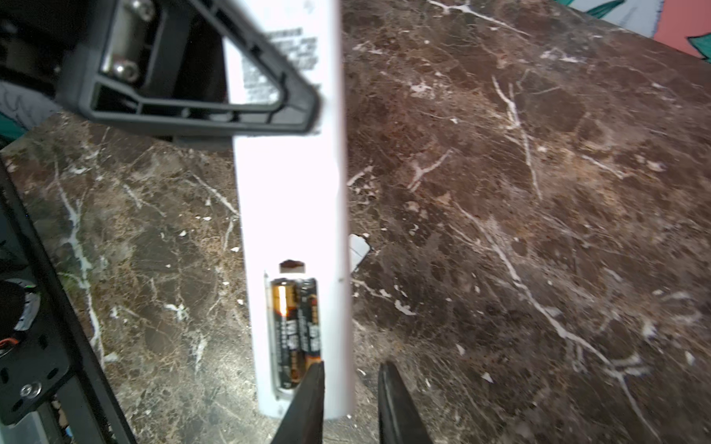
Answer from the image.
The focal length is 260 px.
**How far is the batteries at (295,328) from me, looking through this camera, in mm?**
119 mm

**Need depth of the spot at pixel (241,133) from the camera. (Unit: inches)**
4.3 in

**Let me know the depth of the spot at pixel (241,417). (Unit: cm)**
23.1 cm

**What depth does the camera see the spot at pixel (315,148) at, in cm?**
11.0 cm

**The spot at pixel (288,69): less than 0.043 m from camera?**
no

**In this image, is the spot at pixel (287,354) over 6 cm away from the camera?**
yes

